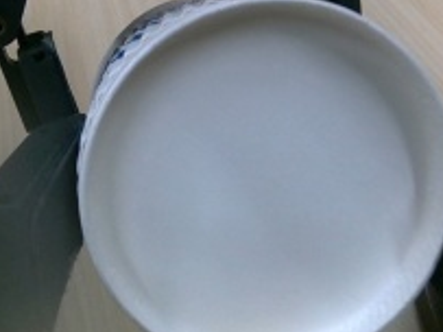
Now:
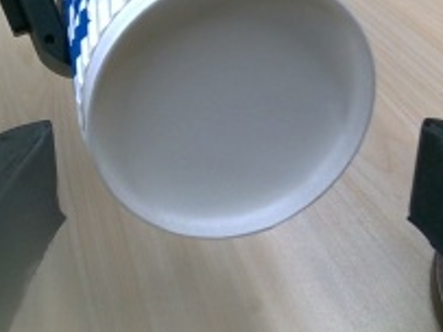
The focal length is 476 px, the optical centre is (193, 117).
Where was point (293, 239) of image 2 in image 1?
hidden
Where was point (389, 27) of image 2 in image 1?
[395, 4]
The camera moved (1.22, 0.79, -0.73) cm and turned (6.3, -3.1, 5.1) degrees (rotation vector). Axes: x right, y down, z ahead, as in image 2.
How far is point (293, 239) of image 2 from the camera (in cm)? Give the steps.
Same point in image 1: hidden, so can't triangulate
Depth by eye ≈ 21.1 cm
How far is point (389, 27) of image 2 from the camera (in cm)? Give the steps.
Same point in image 1: (395, 4)
Lens distortion: small
Corrected for the turn = (395, 4) rotated by (-6.3, 3.1, -5.1) degrees = (413, 37)
Disparity in x = 413 − 389 = 24 px
Pixels from centre = 413 − 193 = 220 px
Depth = (focal length × move right − pixels from centre × move ahead) ÷ disparity = (476 × 1.22 − 220 × (-0.73)) ÷ 24 = (580.72 − (-160.6)) ÷ 24 = 741.32 ÷ 24 = 30.9 cm
